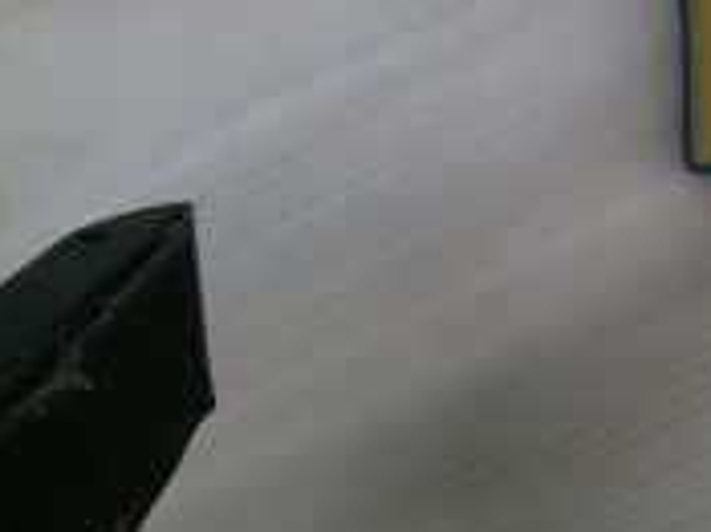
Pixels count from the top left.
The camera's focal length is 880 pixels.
depth reading for the point at (680, 245) (centimeters):
13.4
the point at (355, 286) / the point at (680, 245) distance (centimeters):
5.2
camera range to the point at (692, 152) (centimeters):
13.0
depth reading for the point at (522, 2) (centimeters):
14.4
camera range to the point at (558, 501) (centimeters):
13.3
the point at (225, 99) distance from viewpoint (centimeters):
15.2
